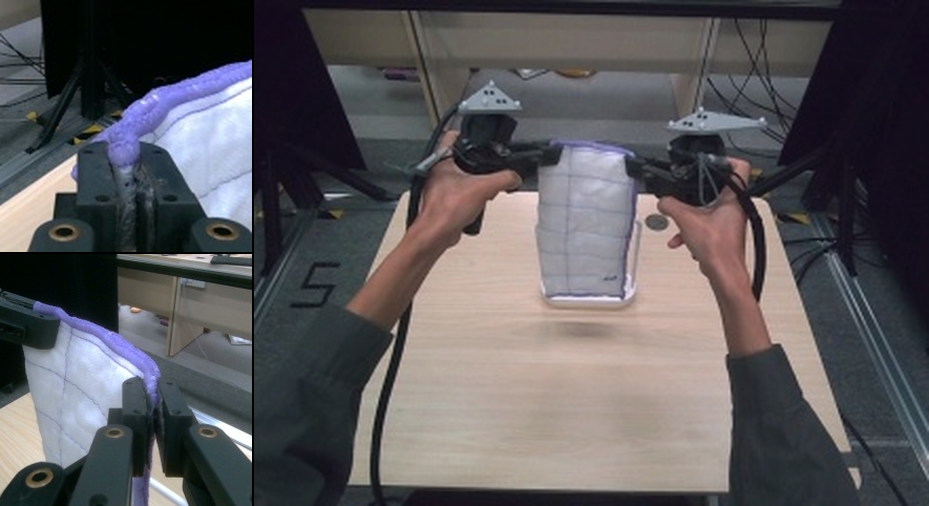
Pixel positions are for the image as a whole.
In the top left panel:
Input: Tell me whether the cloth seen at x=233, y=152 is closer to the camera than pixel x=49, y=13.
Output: Yes.
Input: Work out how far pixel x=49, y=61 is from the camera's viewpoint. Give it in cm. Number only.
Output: 148.9
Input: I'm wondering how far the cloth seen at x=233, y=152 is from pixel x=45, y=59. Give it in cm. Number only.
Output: 140.8
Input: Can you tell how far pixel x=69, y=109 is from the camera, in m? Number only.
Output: 1.731
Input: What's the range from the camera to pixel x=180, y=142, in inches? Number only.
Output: 4.9
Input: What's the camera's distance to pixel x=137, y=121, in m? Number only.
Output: 0.110
